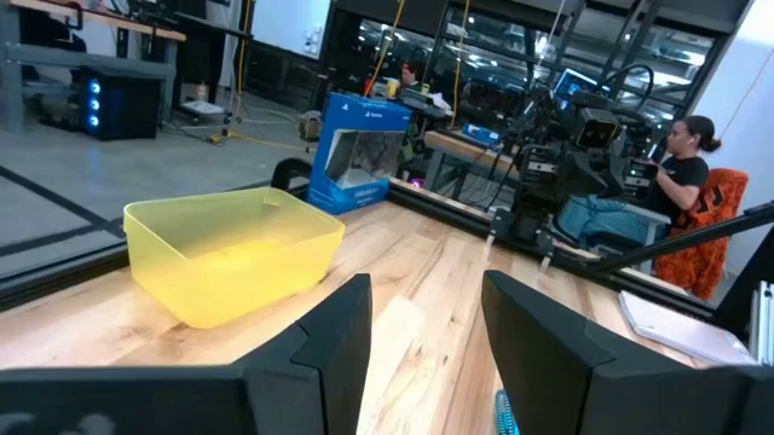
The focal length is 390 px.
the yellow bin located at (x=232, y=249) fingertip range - 0.382 m.
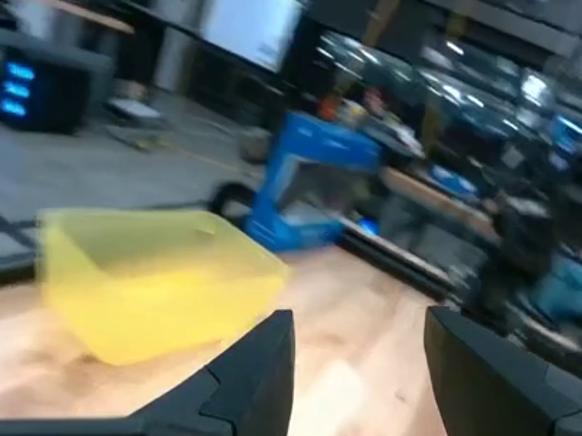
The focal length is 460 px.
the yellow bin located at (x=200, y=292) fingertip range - 0.260 m.
